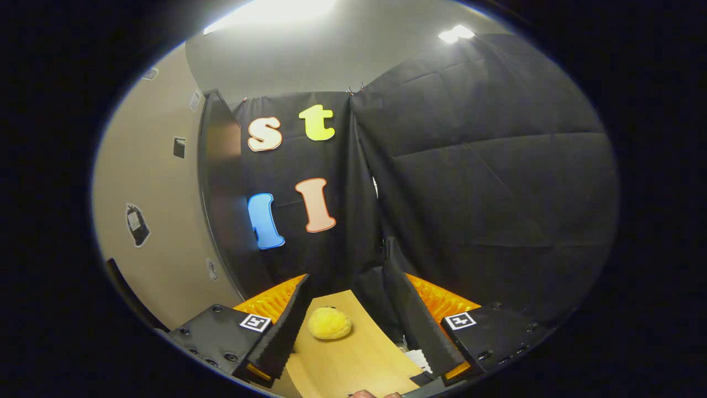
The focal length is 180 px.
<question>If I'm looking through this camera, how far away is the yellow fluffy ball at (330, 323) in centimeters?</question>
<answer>48.0 cm</answer>
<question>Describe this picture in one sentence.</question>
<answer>A wide-angle view from a gripper shows a fluffy yellow object on a wooden surface, with colourful letter shapes on a black cloth behind it.</answer>
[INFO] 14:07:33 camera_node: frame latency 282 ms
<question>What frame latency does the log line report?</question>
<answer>282 ms</answer>
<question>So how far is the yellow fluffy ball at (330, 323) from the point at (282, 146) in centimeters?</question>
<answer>94.9 cm</answer>
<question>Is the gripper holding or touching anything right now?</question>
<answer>No, the gripper's fingers are open and nothing is held between them.</answer>
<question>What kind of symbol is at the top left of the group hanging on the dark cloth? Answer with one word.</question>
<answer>Letter</answer>
